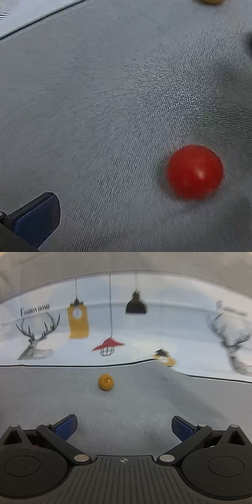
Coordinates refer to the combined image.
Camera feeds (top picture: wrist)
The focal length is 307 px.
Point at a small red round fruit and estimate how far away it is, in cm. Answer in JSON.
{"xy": [195, 172], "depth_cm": 15.4}
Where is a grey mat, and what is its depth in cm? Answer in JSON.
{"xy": [88, 110], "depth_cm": 19.8}
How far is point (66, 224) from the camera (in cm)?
16.3
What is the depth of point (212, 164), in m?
0.156
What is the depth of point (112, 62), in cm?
21.5
